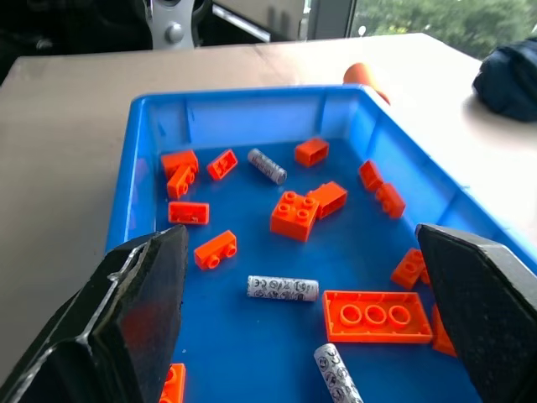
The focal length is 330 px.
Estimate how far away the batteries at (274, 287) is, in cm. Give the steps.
Actual span ≈ 4.6 cm
Edge pixels: (248, 286), (318, 291)
Span in the image = √((318 − 248)² + (291 − 286)²) = 70 px
Depth = focal length × actual span ÷ span in the image = 330 × 4.6 ÷ 70 = 21.7 cm
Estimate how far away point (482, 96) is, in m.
0.446
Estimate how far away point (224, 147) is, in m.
0.336
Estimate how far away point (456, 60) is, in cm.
58.5
